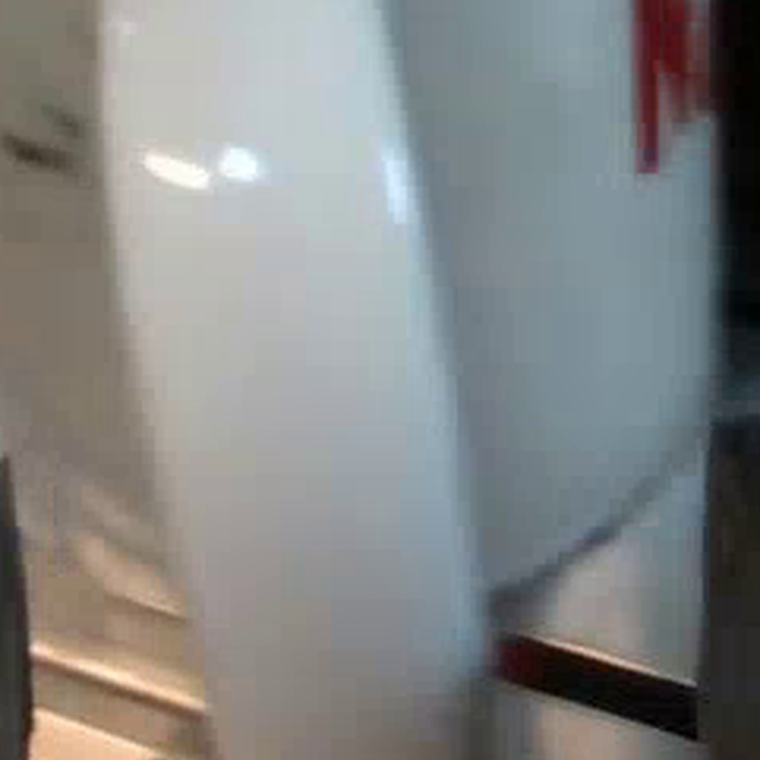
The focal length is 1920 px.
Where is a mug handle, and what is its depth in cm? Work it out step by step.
Position in the image: (275, 266)
Edges: (139, 382), (442, 338)
Apparent size = sqrt((442 - 139)^2 + (382 - 338)^2) = 306 px
Physical size ≈ 1.7 cm
Distance from the camera = focal length * physical size / apparent size = 1920 * 1.7 / 306 = 10.7 cm
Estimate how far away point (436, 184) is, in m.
0.144
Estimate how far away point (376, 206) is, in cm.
10.9
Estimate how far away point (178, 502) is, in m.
0.108
